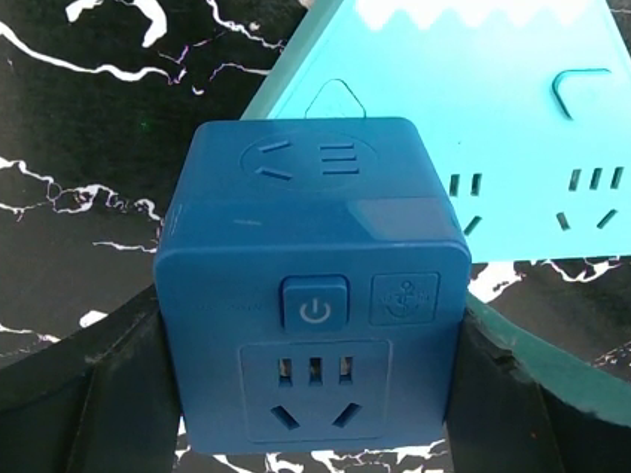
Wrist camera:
true distance the point at (x=6, y=0) to the teal triangular power strip at (x=502, y=52) (centimetres): 14.3
depth of the point at (x=606, y=219) (centimetres): 17.5
distance camera to the teal triangular power strip at (x=502, y=52) (centimetres): 14.5
the point at (x=420, y=327) distance from the point at (x=606, y=219) (centimetres): 9.5
depth to the point at (x=194, y=198) (centimetres): 11.8
farthest of the point at (x=6, y=0) and the point at (x=438, y=336): point at (x=6, y=0)
the point at (x=212, y=266) ↔ the point at (x=479, y=185) distance (centimetres): 9.2
